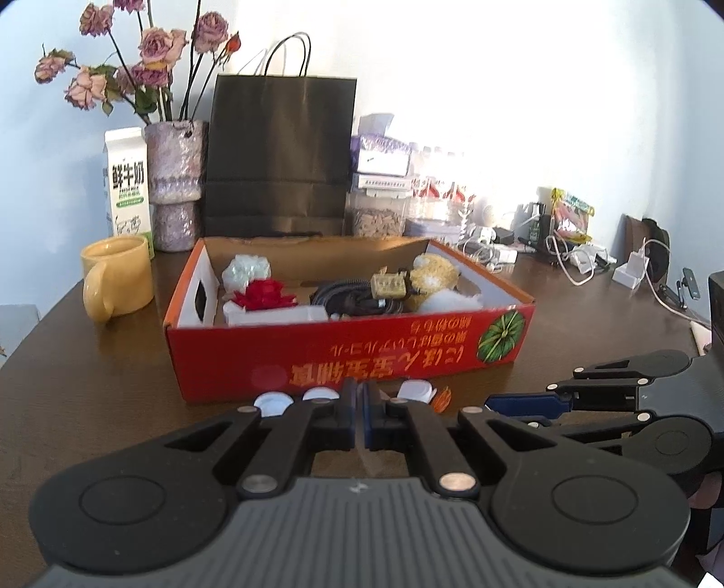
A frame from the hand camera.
**What's the z-distance of the yellow mug at pixel (118, 283) from the camera?**
Around 31.7 cm.

**What depth does the camera see the mottled lilac vase at pixel (174, 181) at?**
Around 49.4 cm.

**I need to know: is the black paper bag at pixel (281, 154) nearer the camera than the white-and-green milk carton at pixel (127, 186) is?**
No.

**The surface at (315, 286) is how far from the camera?**
Around 45.9 cm.

**Determine whether the surface at (518, 206) is positioned farther from the camera than the surface at (289, 347).**
Yes.

**How far into the scene is the red flower at pixel (265, 294), counting from the camera?**
Around 31.0 cm.

